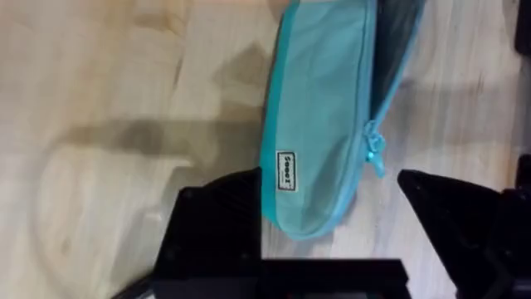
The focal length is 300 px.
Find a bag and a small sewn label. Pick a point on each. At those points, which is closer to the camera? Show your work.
Bag: at (328, 100), depth: about 22.6 cm
Small sewn label: at (286, 166), depth: about 25.2 cm
Compare the depths: 22.6 < 25.2
Answer: bag
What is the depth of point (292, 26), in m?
0.266
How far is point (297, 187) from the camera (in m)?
0.248
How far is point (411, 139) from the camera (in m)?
0.334
